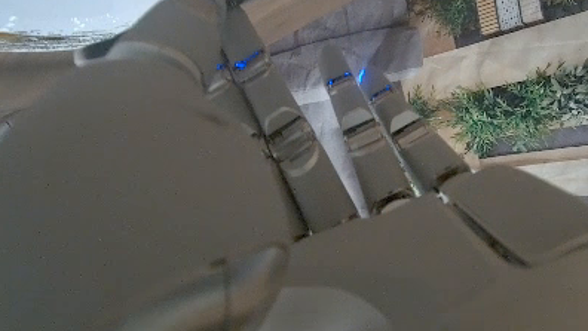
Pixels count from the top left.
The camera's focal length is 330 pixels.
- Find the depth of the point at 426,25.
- roughly 544 millimetres
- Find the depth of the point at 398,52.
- roughly 585 millimetres
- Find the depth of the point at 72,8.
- roughly 335 millimetres
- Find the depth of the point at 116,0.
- roughly 345 millimetres
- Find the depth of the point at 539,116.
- roughly 491 millimetres
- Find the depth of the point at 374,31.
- roughly 618 millimetres
